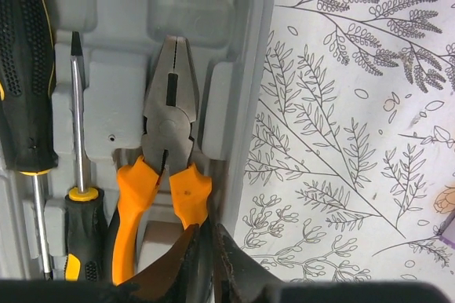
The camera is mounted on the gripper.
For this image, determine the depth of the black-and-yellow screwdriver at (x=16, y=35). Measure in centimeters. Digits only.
12.0
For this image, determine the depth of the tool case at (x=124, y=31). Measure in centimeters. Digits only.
14.2
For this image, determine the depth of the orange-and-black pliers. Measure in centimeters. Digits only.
13.9
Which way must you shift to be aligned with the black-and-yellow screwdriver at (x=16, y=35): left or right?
left
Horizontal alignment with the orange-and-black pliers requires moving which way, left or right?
left
